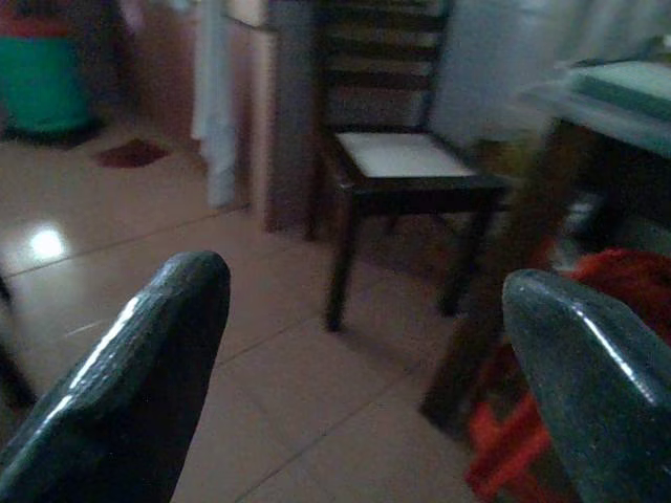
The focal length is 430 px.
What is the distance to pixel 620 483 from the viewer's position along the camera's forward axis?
64mm

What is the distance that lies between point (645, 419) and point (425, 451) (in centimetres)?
91.6

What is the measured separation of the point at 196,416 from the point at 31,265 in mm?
1305

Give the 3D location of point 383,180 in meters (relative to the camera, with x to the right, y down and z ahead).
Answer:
(0.092, -0.144, 0.900)

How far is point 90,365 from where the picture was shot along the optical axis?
0.201 ft

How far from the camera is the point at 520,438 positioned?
0.715 metres

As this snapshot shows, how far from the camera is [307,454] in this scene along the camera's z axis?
0.846 m

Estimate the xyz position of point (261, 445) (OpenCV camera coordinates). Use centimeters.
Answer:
(-15.4, 39.0, 84.7)

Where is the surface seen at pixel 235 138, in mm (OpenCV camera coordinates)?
(-318, -339, 1313)

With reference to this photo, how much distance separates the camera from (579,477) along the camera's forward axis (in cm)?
7.3

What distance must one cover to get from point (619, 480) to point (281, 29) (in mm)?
1137

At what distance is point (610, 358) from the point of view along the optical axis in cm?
6.8

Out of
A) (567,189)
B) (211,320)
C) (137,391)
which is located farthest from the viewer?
(567,189)

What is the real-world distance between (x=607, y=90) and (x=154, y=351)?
623 mm

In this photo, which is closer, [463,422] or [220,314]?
[220,314]

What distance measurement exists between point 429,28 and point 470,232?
1.811 feet

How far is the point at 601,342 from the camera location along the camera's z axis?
0.232 ft

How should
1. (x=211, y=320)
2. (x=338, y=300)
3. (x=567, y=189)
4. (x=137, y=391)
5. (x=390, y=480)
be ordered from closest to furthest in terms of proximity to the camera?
(x=137, y=391), (x=211, y=320), (x=567, y=189), (x=390, y=480), (x=338, y=300)

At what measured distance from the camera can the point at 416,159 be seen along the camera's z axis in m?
1.008

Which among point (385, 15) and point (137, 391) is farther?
point (385, 15)

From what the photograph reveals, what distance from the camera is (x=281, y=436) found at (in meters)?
0.866

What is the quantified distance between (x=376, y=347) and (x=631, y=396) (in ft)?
3.370

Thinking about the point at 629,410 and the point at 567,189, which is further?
the point at 567,189
